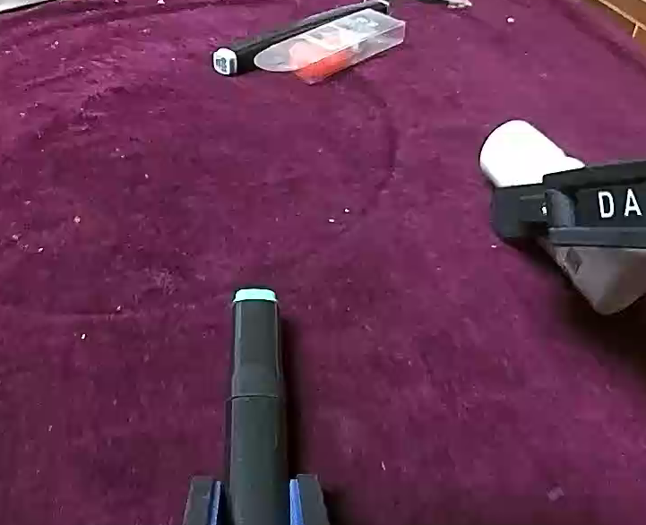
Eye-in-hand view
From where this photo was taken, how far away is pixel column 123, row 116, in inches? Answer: 9.2 inches
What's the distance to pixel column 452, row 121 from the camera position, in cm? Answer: 26.0 centimetres
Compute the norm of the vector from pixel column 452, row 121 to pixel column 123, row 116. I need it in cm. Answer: 15.4 centimetres
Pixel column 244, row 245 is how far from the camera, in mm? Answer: 182 millimetres
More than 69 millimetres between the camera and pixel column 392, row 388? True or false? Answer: true
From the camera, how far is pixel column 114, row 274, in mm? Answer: 167 millimetres
